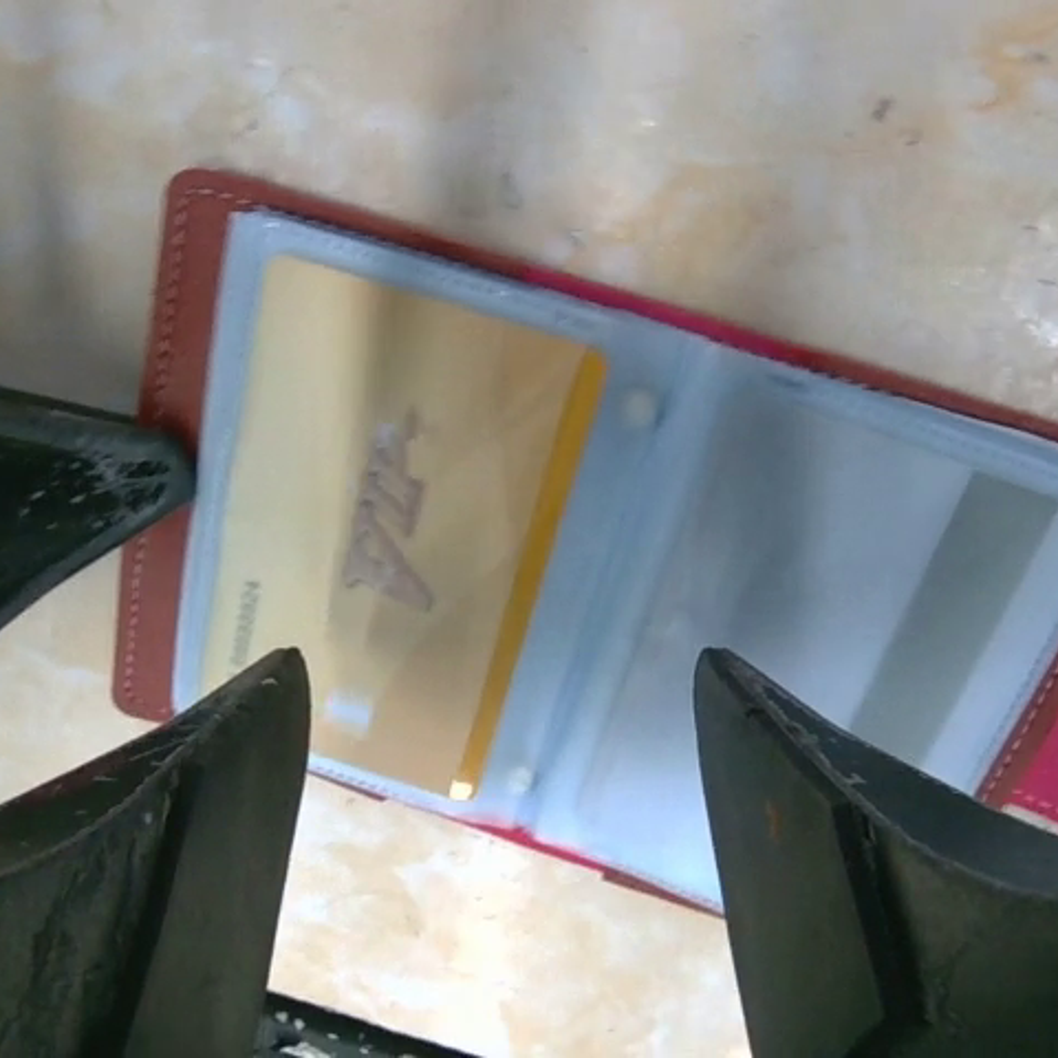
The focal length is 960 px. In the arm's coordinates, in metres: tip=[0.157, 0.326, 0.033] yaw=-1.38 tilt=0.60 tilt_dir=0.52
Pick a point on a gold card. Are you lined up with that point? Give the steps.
Gold card: at (419, 406)
Going straight down, the gripper lands at: (528, 620)
Error right in the picture: about -0.018 m
Error up in the picture: about 0.037 m
Picture right, in the arm's axes = (cos(yaw), sin(yaw)) = (cos(-1.38), sin(-1.38)) = (0.190, -0.982)
Picture up, in the arm's axes = (-sin(yaw), cos(yaw)) = (0.982, 0.190)
Move = error right * picture right + error up * picture up = -0.018 * (0.190, -0.982) + 0.037 * (0.982, 0.190) = (0.033, 0.025) m
Target = tip + move = (0.157, 0.326) + (0.033, 0.025) = (0.190, 0.351) m
Length of the move = sqrt(0.033^2 + 0.025^2) = 0.041 m
Lined up (within 0.02 m)? 0.041 >= 0.02, so no
